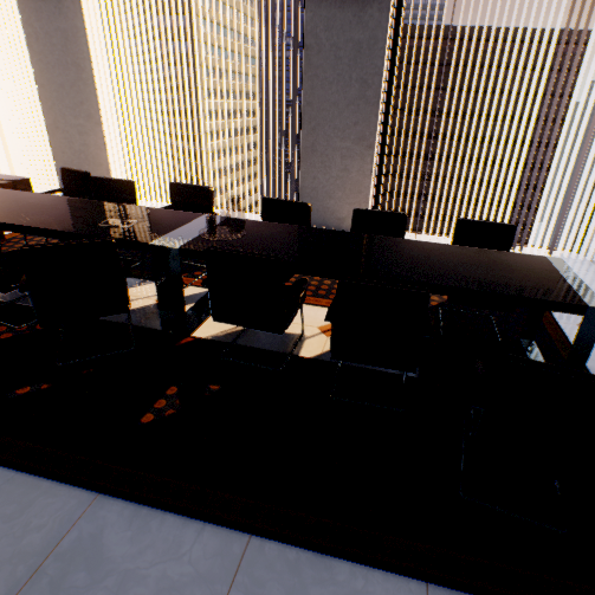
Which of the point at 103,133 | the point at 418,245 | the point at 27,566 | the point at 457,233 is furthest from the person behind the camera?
the point at 103,133

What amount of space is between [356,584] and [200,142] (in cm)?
7298

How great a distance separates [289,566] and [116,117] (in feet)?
20.8

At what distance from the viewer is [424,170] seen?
56.1 m

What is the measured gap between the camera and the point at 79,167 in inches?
240

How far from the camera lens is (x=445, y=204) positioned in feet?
188

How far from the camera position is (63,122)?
5806 millimetres

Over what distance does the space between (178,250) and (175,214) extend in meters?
0.81

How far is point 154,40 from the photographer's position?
60.8 metres

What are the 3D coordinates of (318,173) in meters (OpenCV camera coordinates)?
(0.31, -1.71, 5.05)

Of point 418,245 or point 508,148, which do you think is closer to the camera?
point 418,245

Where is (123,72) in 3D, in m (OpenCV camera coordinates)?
(-2.55, -3.37, 5.65)

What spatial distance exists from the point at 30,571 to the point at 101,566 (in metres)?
0.26

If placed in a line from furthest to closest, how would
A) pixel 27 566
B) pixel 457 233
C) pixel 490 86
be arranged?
1. pixel 490 86
2. pixel 457 233
3. pixel 27 566

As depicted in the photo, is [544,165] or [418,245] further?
[544,165]

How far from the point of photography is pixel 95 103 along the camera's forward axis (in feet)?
18.1

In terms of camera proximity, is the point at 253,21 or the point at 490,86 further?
the point at 253,21

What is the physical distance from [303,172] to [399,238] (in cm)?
257

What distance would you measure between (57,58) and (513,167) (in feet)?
200

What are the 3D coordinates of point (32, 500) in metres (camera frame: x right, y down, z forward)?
(-1.19, 0.91, 1.88)

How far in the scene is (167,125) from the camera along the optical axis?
219 ft

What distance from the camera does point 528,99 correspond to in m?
48.0

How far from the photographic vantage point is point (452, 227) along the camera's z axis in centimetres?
5869
